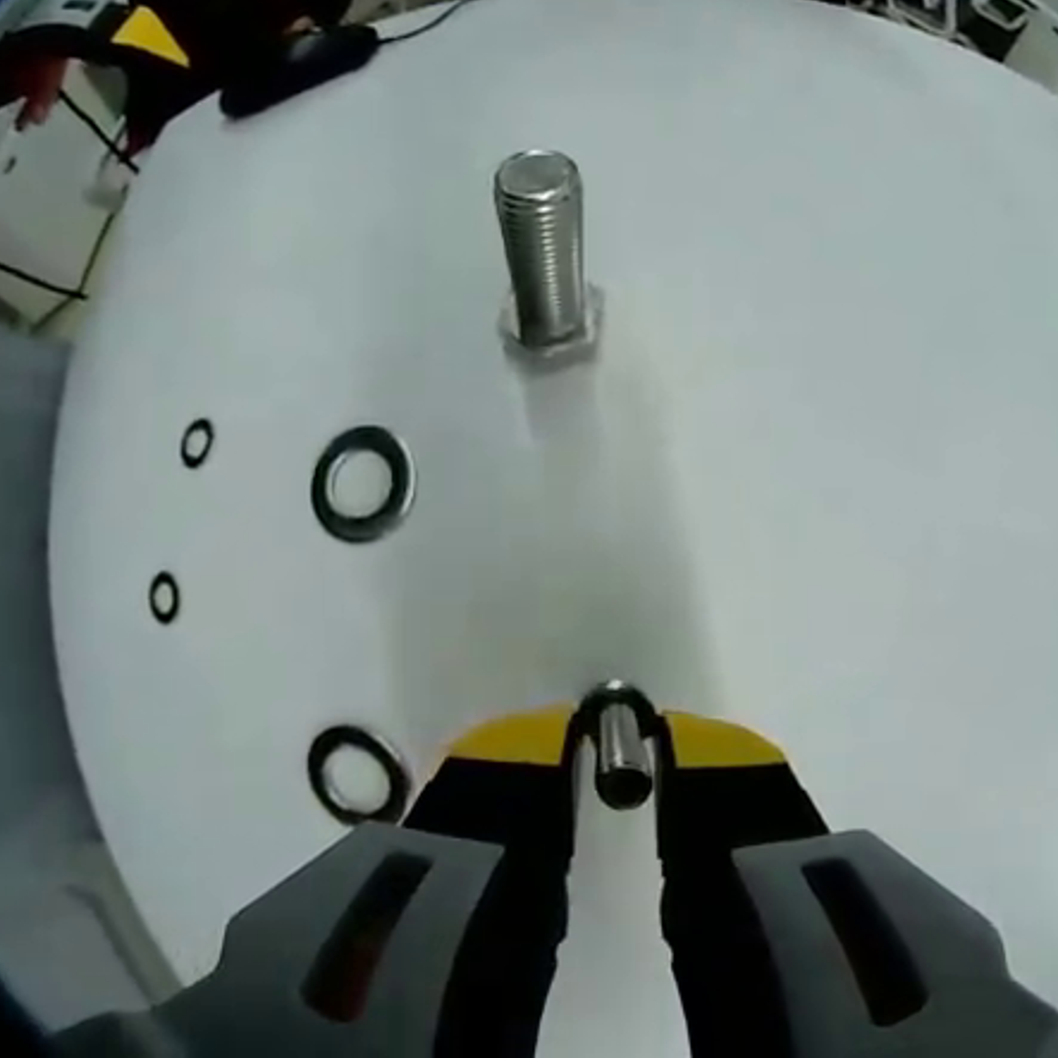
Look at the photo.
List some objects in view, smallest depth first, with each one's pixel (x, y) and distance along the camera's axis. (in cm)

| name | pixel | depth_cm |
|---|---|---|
| small black ring | [330, 739] | 12.3 |
| large silver bolt | [550, 311] | 12.7 |
| small black ring | [402, 488] | 14.0 |

